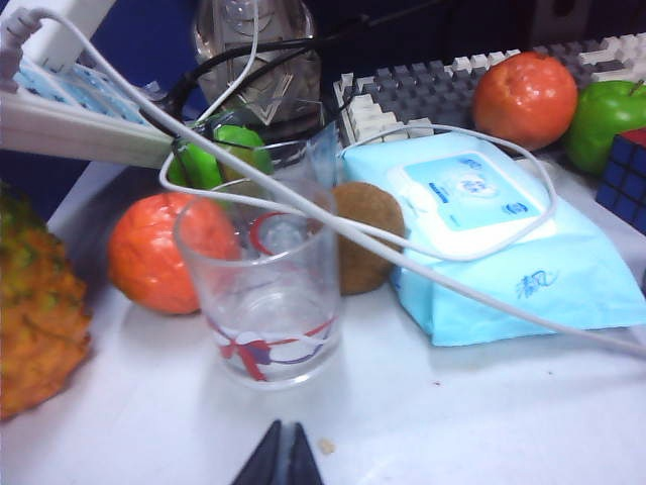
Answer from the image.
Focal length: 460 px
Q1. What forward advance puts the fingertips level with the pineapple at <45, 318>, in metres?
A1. 0.12 metres

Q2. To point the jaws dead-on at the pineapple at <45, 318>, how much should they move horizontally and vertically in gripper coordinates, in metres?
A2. left 0.14 metres / down 0.07 metres

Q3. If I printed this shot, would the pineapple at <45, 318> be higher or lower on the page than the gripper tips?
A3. higher

